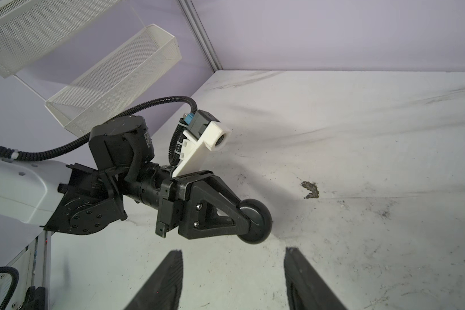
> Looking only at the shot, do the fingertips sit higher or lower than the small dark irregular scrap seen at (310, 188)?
lower
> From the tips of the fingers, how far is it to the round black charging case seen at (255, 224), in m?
0.134 metres
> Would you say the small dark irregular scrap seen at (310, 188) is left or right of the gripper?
right
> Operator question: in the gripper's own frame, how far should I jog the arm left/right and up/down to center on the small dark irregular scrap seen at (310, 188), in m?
0.117 metres to the right, 0.088 metres down
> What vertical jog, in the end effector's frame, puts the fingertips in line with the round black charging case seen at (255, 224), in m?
0.083 metres down
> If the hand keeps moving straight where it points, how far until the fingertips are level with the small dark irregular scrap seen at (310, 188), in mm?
171 millimetres
